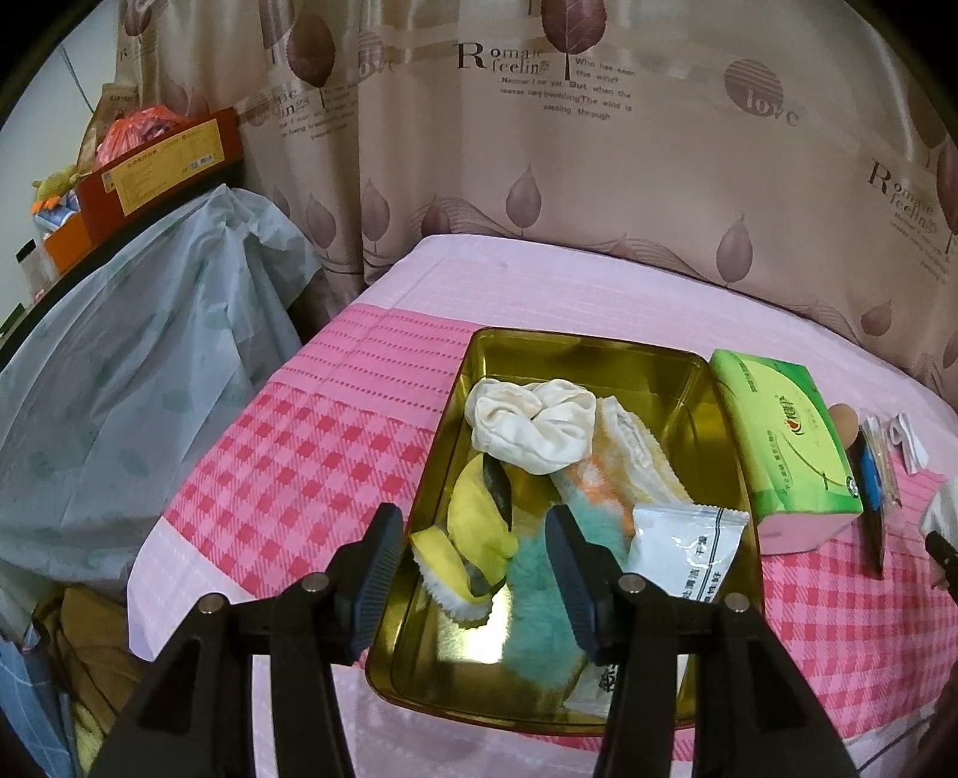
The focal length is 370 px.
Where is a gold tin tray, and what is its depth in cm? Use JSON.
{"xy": [599, 346], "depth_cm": 25.0}
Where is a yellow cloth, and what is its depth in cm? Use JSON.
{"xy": [479, 509], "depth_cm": 16.4}
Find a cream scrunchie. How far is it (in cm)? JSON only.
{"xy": [530, 427], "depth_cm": 18.1}
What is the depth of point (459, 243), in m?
0.484
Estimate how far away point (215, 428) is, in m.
0.577
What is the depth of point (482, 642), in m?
0.159
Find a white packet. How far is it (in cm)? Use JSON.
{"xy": [683, 551], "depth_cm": 13.5}
